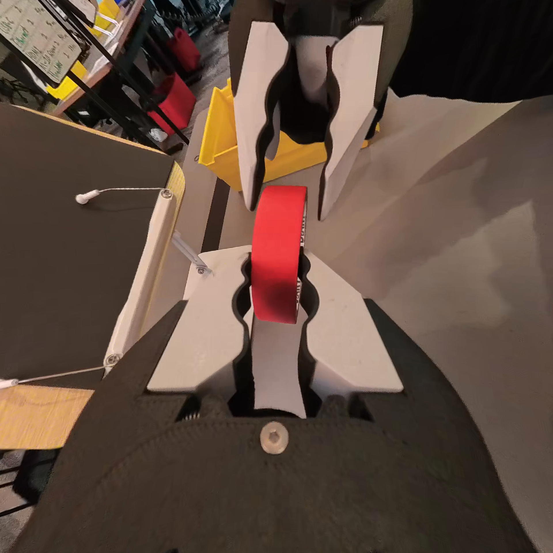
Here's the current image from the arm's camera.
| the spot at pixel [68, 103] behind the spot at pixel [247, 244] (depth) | 135.9 centimeters. |
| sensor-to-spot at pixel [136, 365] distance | 6.8 centimeters. |
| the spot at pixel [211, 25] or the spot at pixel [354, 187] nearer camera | The spot at pixel [354, 187]. |
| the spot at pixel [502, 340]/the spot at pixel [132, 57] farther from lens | The spot at pixel [132, 57]. |
